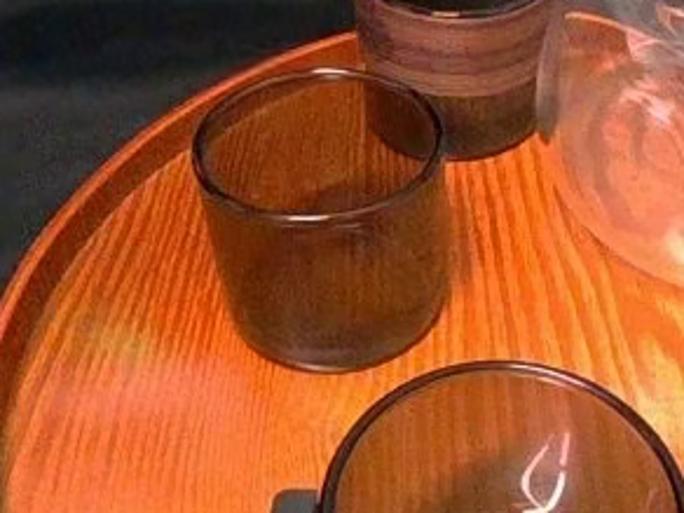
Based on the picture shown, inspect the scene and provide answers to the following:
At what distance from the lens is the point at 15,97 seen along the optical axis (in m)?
0.394

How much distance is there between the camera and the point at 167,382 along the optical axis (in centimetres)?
26.9

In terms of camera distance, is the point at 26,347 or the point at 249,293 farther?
the point at 26,347

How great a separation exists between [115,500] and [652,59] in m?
0.183

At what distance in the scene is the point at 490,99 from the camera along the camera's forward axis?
310 mm

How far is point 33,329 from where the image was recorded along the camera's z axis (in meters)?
0.289

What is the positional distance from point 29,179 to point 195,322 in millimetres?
107

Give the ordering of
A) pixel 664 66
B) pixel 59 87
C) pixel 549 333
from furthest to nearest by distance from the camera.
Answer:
1. pixel 59 87
2. pixel 549 333
3. pixel 664 66

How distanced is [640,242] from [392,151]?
0.081m

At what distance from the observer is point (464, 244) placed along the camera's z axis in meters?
0.298

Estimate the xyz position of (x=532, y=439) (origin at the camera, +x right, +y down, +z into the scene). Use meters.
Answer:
(0.040, 0.038, 0.189)

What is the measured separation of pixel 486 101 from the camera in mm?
310

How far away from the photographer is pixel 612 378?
25.2cm

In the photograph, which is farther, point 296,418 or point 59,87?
point 59,87

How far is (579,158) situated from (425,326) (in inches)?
2.71

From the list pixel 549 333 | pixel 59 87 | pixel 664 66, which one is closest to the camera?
pixel 664 66

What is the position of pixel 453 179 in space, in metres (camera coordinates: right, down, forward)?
(0.040, -0.027, 0.323)

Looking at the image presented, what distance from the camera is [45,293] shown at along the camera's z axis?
0.296 meters

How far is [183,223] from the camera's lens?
1.047 feet

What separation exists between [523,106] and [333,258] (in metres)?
0.116

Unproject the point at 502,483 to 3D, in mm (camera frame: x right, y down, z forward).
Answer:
(35, 49, 197)

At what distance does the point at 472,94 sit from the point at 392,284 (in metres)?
0.090
